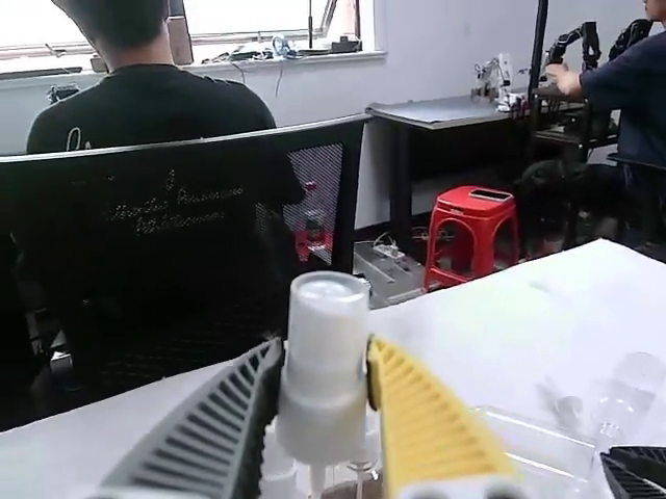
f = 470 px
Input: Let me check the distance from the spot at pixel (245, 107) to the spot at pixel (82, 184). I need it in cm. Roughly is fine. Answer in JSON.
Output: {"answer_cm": 35}
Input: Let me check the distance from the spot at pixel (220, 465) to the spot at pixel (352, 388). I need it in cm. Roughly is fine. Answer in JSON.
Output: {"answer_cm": 4}
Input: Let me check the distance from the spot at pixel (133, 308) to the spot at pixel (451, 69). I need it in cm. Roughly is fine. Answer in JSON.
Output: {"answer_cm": 216}
